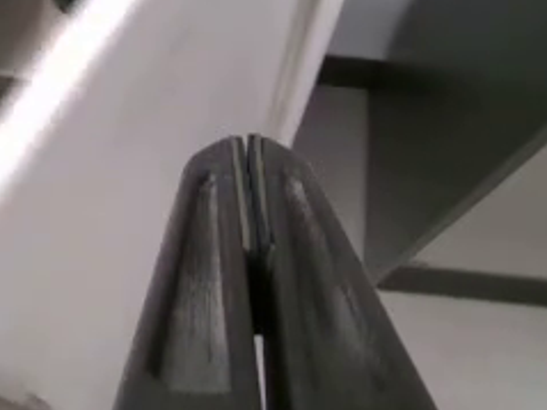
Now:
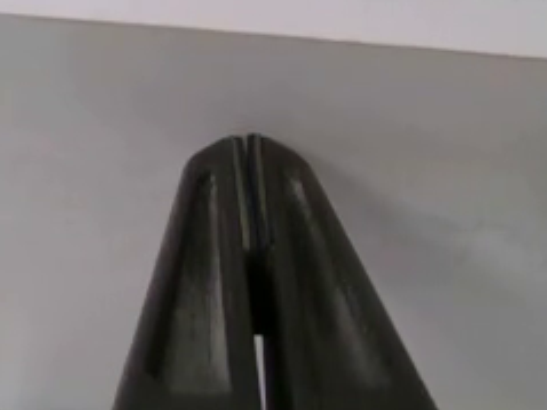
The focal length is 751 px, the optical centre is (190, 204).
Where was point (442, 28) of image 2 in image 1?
out of view
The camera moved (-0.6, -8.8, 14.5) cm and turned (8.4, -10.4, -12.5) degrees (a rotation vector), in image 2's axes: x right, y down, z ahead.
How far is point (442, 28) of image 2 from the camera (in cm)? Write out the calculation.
Same point in image 1: out of view, so can't triangulate
Depth ~ 12.5 cm
